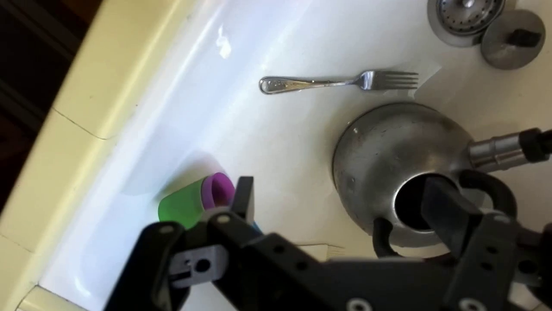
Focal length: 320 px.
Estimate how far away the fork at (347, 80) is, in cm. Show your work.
Real size ≈ 22.0 cm
Endpoints: (258, 84), (417, 78)
Size in pixels = √((417 − 258)² + (84 − 78)²) = 159 px
Depth = focal length × real size / size in pixels = 320 × 22.0 / 159 = 44.3 cm
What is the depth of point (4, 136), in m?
1.512
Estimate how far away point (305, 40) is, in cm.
42.6
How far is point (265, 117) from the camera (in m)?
0.463
